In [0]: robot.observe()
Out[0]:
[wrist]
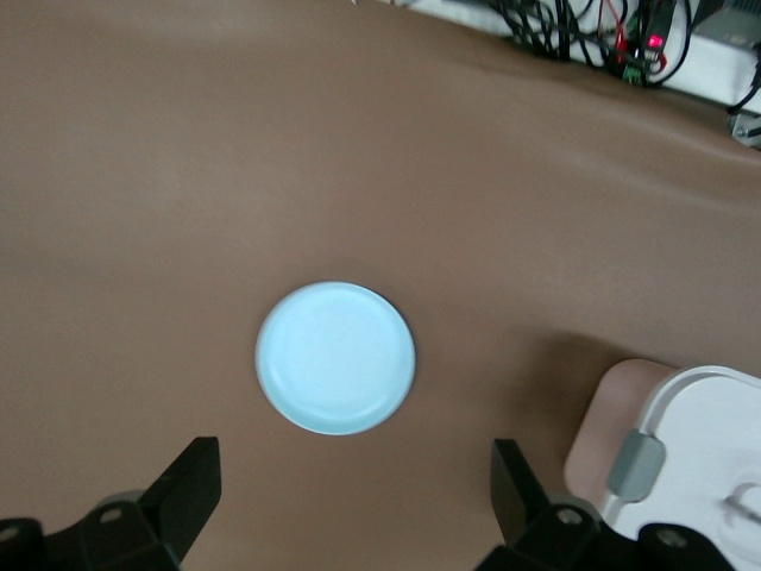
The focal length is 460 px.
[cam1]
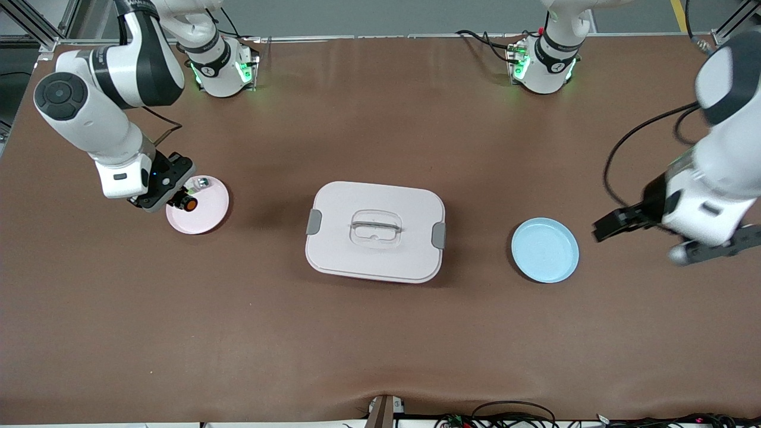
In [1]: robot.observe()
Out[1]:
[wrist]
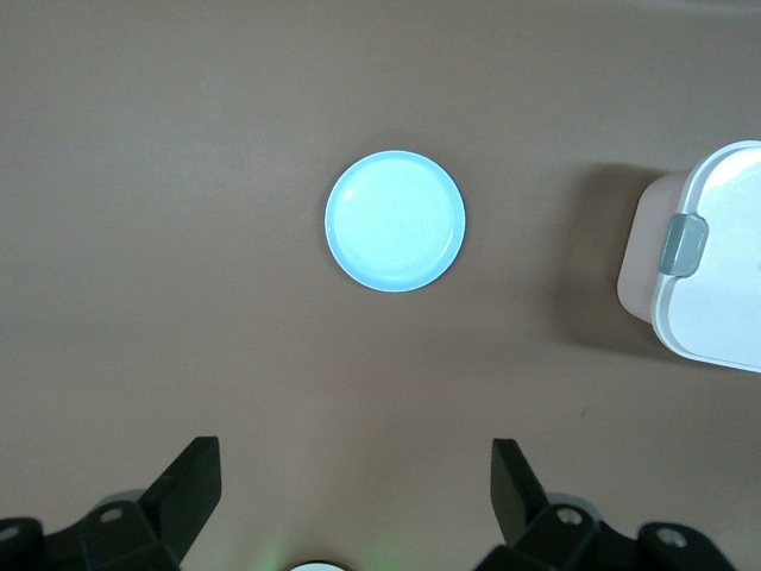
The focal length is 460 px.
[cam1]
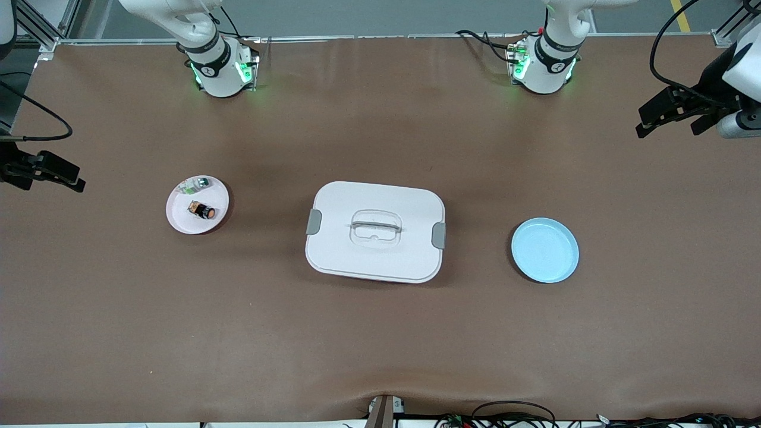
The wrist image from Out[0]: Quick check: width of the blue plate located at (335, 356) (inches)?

around 7.5 inches

